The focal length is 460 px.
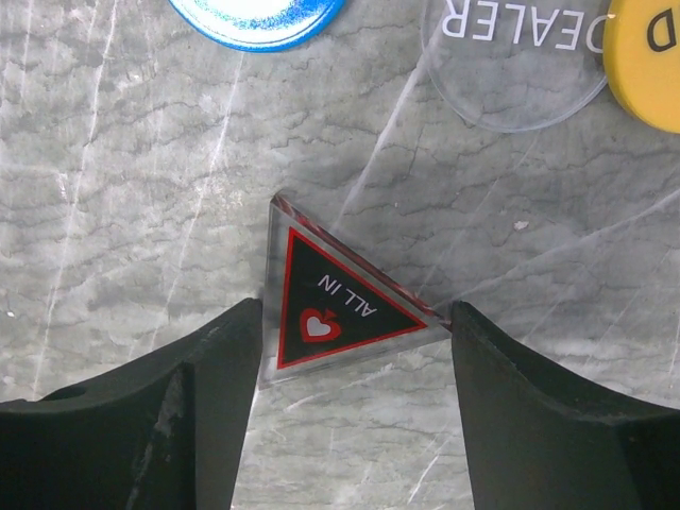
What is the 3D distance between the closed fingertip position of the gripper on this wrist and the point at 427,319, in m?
0.024

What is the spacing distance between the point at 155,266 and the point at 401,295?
0.080 m

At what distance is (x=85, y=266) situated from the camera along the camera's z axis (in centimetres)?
15.6

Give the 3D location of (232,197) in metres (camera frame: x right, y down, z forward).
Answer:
(-0.032, -0.017, 0.139)

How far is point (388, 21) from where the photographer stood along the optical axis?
11.3 cm

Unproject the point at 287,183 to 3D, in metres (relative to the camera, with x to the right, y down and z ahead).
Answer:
(-0.015, -0.021, 0.136)

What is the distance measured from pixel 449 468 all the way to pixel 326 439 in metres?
0.096

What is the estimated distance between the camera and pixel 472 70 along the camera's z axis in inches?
4.51

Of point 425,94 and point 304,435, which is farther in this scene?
point 304,435

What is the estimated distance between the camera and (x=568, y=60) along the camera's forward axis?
0.110 metres

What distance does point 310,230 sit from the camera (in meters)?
0.140

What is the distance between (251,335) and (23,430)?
0.217ft

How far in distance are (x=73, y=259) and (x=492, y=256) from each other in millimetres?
134

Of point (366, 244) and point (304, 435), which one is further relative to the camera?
point (304, 435)

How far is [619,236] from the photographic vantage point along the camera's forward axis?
0.133m

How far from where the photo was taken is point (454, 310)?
0.146 meters

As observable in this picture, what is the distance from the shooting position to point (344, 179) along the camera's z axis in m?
0.133

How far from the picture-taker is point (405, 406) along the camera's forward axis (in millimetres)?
171

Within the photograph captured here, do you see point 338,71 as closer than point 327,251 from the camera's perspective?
Yes

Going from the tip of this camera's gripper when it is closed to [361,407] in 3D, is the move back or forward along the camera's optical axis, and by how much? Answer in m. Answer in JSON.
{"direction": "forward", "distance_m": 0.024}

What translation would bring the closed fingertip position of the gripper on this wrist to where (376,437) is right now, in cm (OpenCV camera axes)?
(0.9, 5.3, 3.0)

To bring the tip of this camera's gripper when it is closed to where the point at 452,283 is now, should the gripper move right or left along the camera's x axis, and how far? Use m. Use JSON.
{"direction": "right", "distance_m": 0.031}

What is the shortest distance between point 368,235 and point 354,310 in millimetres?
26

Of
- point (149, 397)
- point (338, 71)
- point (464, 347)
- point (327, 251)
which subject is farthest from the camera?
point (327, 251)

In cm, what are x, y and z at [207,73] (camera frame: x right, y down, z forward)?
(-3.5, -4.8, 12.4)

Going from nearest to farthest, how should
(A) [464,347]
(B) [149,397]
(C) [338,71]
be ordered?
(B) [149,397], (A) [464,347], (C) [338,71]

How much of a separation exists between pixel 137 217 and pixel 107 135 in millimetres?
25
